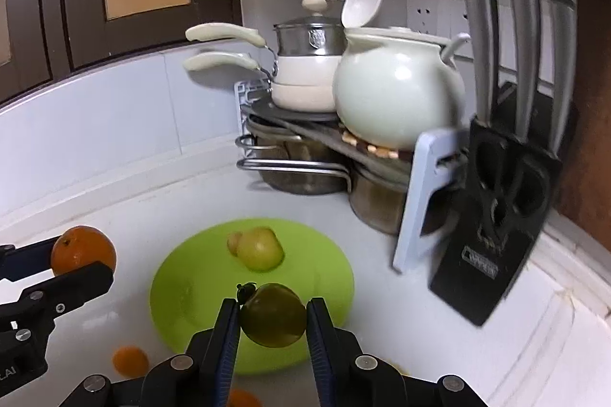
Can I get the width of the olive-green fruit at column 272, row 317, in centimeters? about 2.6cm
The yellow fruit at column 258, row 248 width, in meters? about 0.047m
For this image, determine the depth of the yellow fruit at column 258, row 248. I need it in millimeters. about 315mm
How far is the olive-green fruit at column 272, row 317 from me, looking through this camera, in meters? about 0.111m
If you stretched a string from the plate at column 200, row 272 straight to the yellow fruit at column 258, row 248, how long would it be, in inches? about 3.2in
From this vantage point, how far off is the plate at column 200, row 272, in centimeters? about 33.9cm
